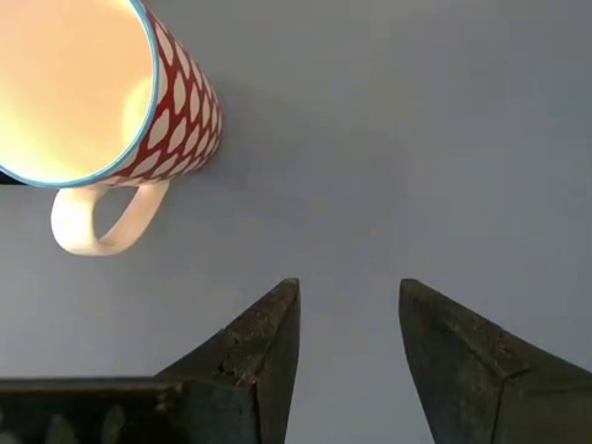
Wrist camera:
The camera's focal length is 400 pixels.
Q: The spot at (453, 238) is how far from the spot at (438, 130)? [centimetres]
A: Approx. 6 cm.
Q: depth from camera for the spot at (453, 238)
[centimetres]
A: Approx. 23 cm.
Q: please estimate depth for the spot at (528, 239)
[centimetres]
A: Approx. 22 cm.
Q: What's the camera's distance to the spot at (308, 111)? [centimetres]
A: Approx. 23 cm.
Q: What's the range from the camera to the spot at (217, 257)? [centimetres]
A: Approx. 25 cm.
Q: the depth at the spot at (31, 164)? [centimetres]
A: Approx. 14 cm.
